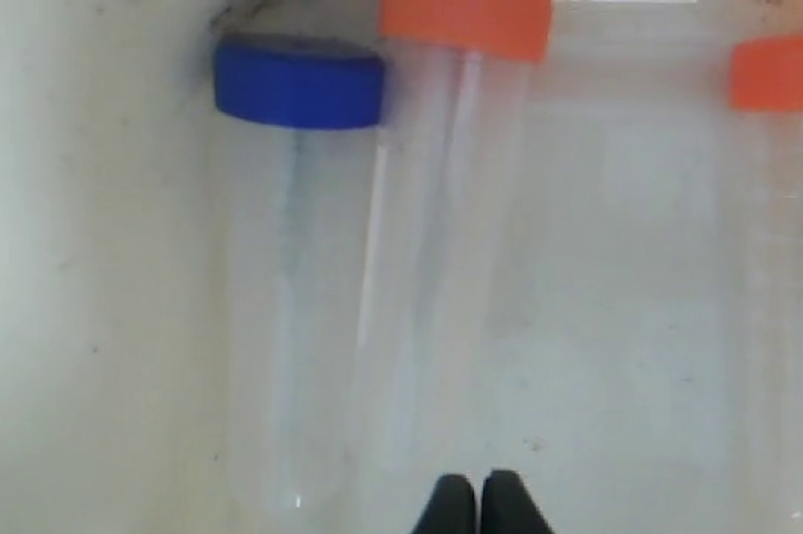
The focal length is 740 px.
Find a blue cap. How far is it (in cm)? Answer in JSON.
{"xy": [290, 82], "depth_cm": 14.0}
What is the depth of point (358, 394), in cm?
19.1
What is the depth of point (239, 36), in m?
0.151
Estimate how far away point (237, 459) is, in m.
0.195
